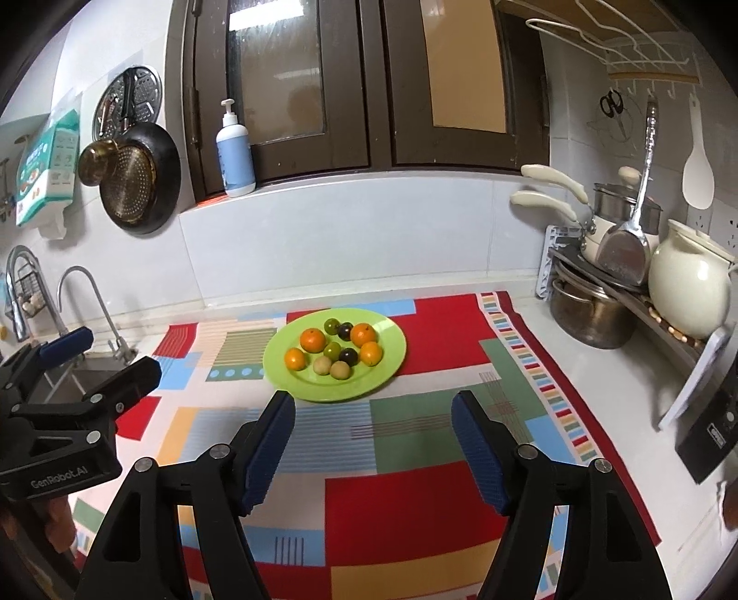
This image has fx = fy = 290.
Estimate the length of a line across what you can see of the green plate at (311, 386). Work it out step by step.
Real size ≈ 21.3 cm
Edge pixels: (263, 367), (405, 343)
Apparent size = √((405 - 263)² + (367 - 343)²) = 144 px
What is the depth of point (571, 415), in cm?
29.0
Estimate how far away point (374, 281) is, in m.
0.523
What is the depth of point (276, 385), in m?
0.359
